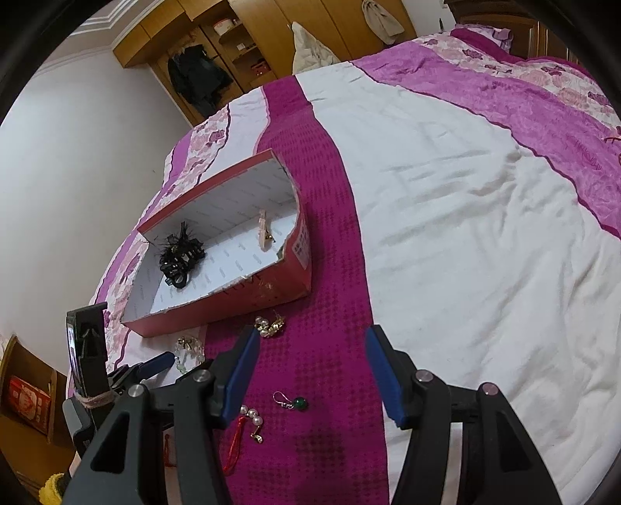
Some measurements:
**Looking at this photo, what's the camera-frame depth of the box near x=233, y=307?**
~21.7 centimeters

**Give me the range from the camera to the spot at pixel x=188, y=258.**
~30.5 centimeters

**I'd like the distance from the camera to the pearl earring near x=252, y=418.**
~15.1 centimeters

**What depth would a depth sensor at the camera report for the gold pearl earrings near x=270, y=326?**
~20.6 centimeters

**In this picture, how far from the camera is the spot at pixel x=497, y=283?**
~13.6 centimeters

